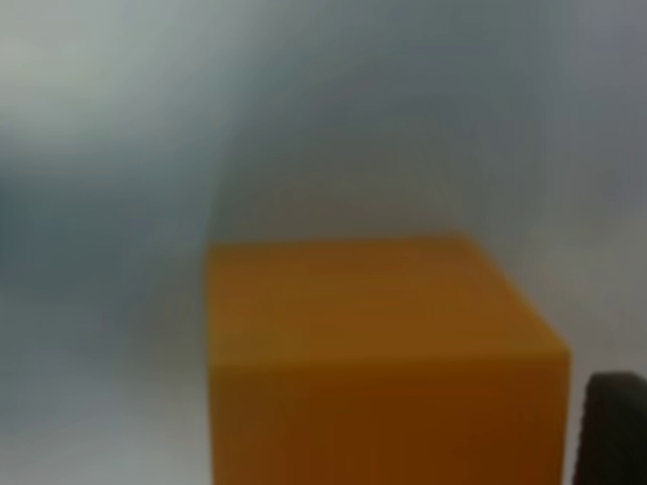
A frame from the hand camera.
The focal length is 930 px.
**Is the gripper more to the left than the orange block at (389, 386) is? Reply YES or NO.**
YES

